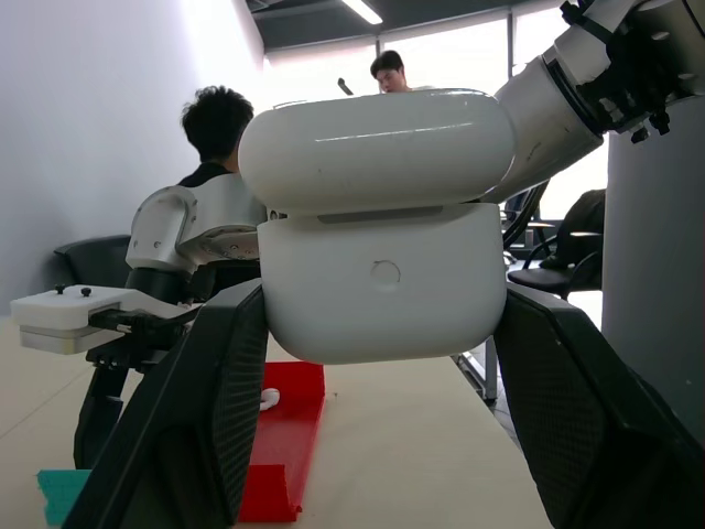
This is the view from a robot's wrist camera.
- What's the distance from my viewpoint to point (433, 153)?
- 2.9 inches.
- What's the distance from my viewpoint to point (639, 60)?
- 9.0 inches.
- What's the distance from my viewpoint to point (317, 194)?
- 3.1 inches.
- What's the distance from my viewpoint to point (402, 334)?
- 3.4 inches.
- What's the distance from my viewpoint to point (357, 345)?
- 3.5 inches.
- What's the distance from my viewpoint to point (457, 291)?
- 3.4 inches.
